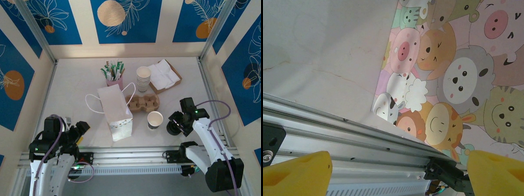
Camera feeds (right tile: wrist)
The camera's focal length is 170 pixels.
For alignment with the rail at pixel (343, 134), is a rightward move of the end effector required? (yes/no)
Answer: no
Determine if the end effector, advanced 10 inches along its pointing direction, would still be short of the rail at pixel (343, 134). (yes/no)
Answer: no
